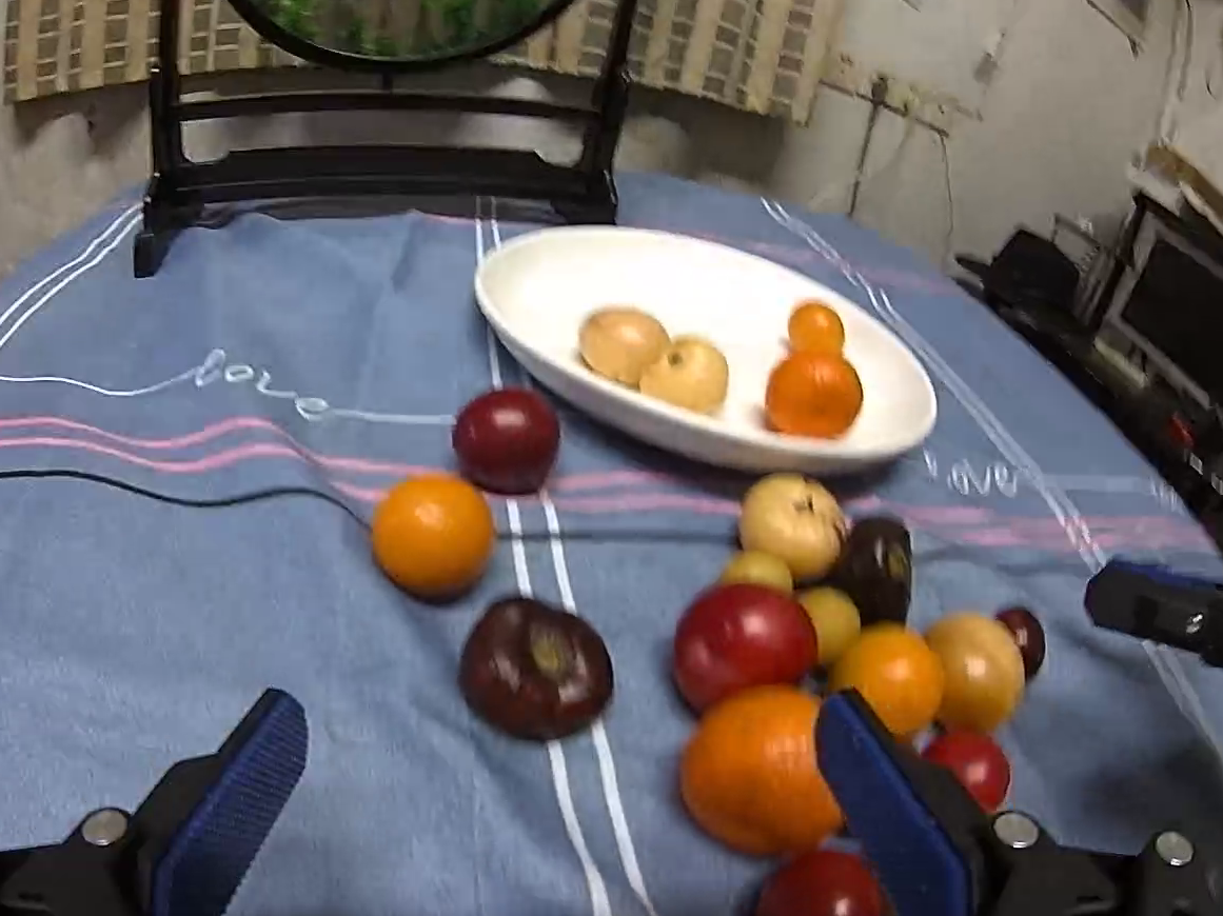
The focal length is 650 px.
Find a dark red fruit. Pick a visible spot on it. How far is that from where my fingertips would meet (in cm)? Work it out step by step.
Where the fingertips would meet: pixel (556, 678), depth ≈ 13.1 cm
Dark red fruit: pixel (507, 438), depth ≈ 22.7 cm
Forward = object depth − fingertip depth = 22.7 − 13.1 = 9.6 cm
Right of the fingertips ≈ -1.7 cm
Down from the fingertips ≈ -6.0 cm
Straight-line distance = √(forward² + right² + down²) = √(9.6² + (-1.7)² + (-6.0)²) = 11.4 cm
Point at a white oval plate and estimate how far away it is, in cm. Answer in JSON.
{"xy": [665, 270], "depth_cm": 40.9}
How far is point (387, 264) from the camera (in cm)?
36.5
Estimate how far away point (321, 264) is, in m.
0.363
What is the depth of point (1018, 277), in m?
1.004
